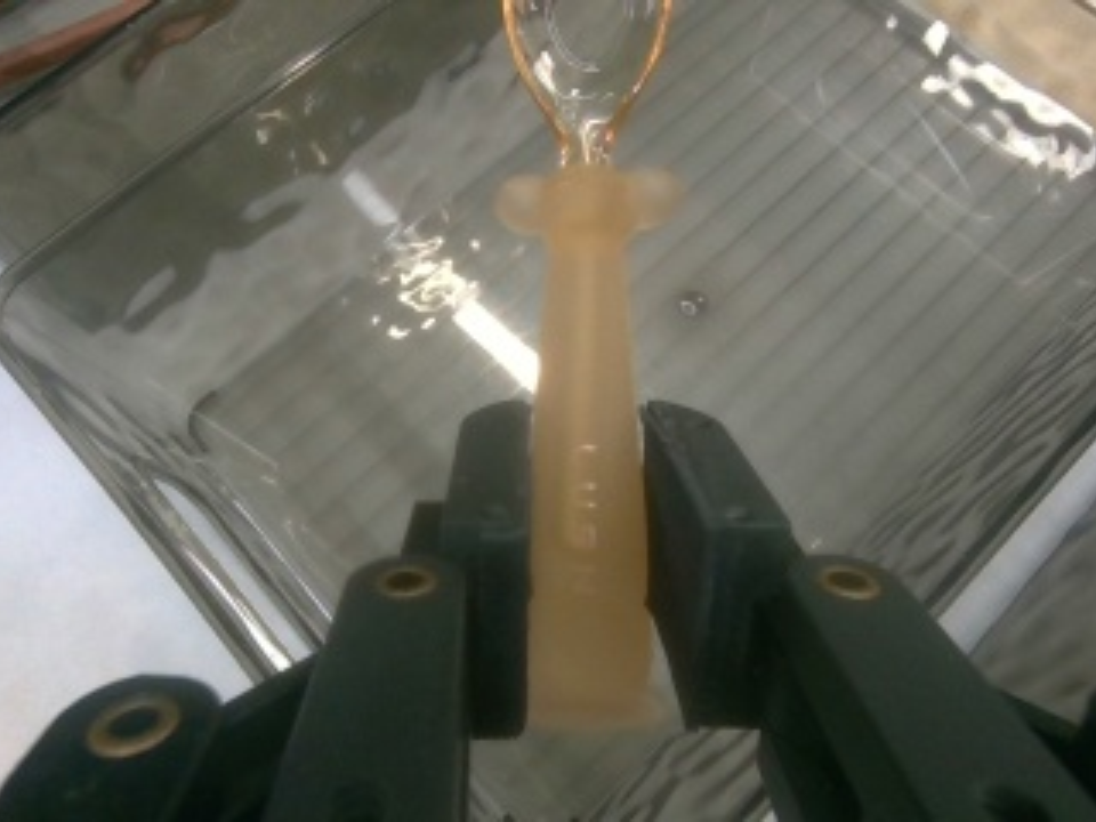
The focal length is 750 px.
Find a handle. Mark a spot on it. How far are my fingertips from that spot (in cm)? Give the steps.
Where the fingertips would meet: at (578, 454), depth ≈ 11.2 cm
Handle: at (587, 207), depth ≈ 8.7 cm
Forward = object depth - fingertip depth = 8.7 - 11.2 = -2.5 cm
Right of the fingertips ≈ -0.1 cm
Down from the fingertips ≈ -3.0 cm
Distance = sqrt(forward^2 + right^2 + down^2) = sqrt((-2.5)^2 + (-0.1)^2 + (-3.0)^2) = 3.9 cm
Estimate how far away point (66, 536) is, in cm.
20.1
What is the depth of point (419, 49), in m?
0.175
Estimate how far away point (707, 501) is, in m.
0.072
